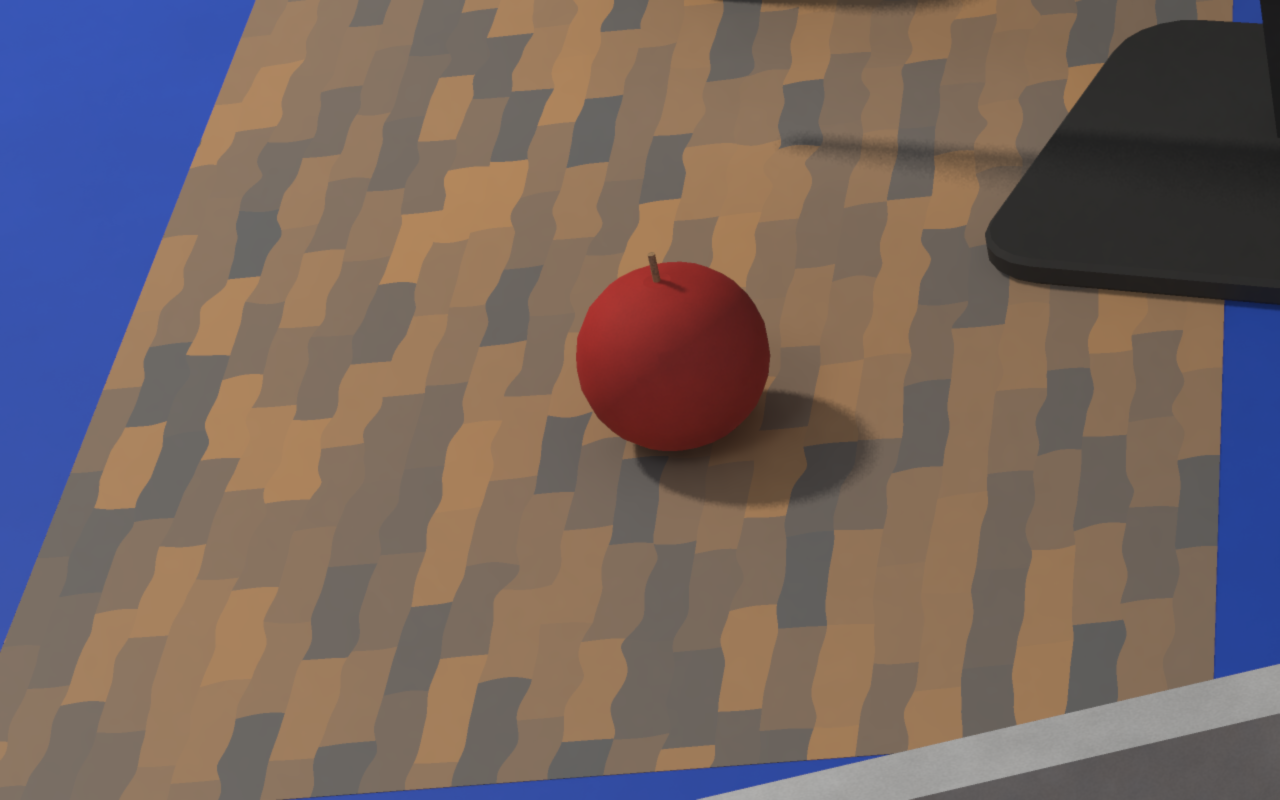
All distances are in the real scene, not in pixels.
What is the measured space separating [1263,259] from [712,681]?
0.262m

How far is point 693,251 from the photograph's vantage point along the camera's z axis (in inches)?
65.05

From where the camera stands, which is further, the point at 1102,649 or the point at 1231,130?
the point at 1231,130

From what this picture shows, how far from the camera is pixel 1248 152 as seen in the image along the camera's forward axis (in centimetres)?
161.9

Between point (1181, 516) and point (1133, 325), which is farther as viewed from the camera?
point (1133, 325)

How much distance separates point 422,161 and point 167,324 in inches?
5.02

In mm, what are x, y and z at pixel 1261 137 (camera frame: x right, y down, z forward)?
(216, -91, 1626)

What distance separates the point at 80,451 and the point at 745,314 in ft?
0.820

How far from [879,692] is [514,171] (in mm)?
379

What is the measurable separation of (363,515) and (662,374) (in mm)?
116

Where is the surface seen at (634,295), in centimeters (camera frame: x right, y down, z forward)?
(-0.2, -3.4, 152.0)

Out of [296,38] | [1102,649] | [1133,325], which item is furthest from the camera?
[296,38]

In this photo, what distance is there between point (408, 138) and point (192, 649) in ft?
1.063

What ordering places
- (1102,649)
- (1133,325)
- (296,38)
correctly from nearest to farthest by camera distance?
(1102,649) → (1133,325) → (296,38)

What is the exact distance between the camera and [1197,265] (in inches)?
61.54

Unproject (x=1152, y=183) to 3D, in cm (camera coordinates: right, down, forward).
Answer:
(17.7, -7.5, 161.4)

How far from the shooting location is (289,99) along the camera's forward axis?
180.7cm

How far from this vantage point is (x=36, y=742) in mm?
1470

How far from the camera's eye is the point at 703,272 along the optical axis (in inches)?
60.17

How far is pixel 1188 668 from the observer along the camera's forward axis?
1392 mm

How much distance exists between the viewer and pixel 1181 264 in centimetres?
156.5

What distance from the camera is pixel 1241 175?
160.7 cm

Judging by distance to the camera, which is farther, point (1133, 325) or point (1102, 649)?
point (1133, 325)
